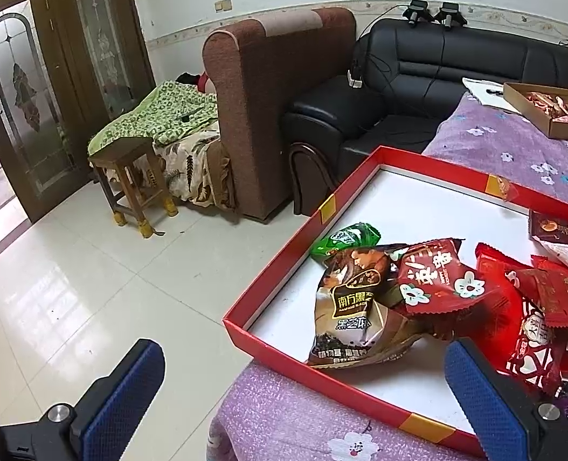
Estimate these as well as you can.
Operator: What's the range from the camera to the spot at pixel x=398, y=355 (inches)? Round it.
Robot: around 7 inches
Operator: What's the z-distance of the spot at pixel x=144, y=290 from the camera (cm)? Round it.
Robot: around 143 centimeters
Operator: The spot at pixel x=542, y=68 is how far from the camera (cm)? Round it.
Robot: around 103 centimeters
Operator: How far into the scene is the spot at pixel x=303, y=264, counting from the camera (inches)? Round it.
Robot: around 10 inches
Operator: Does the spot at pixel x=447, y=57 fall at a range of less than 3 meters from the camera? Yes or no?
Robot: yes
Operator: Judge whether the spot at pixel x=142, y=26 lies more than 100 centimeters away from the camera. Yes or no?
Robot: yes
